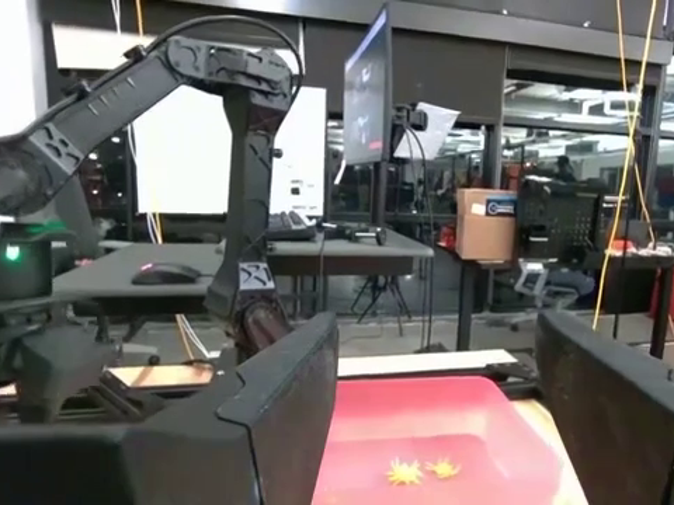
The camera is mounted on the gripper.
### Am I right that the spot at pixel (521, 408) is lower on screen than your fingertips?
yep

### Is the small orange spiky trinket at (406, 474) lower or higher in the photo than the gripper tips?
lower

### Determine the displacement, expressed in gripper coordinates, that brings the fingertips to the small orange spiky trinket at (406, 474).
left: 0.6 cm, down: 30.2 cm, forward: 24.2 cm

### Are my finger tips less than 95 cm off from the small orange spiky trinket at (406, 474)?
yep

